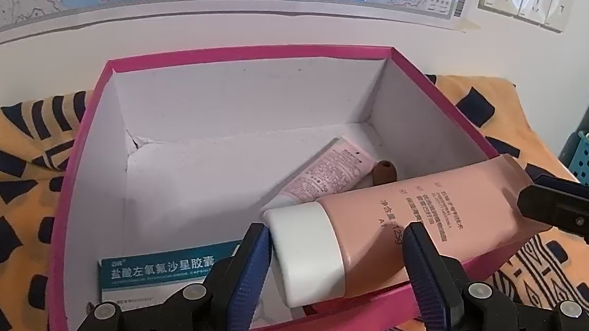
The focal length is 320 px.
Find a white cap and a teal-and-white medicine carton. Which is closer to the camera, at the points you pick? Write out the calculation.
White cap: at (306, 248), depth ≈ 11.1 cm
Teal-and-white medicine carton: at (144, 280), depth ≈ 15.7 cm
Depths: 11.1 < 15.7
Closer to the camera: white cap
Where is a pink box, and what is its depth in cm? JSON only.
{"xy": [185, 144], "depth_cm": 30.6}
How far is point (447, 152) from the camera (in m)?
0.274
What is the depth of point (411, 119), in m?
0.316
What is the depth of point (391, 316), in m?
0.171
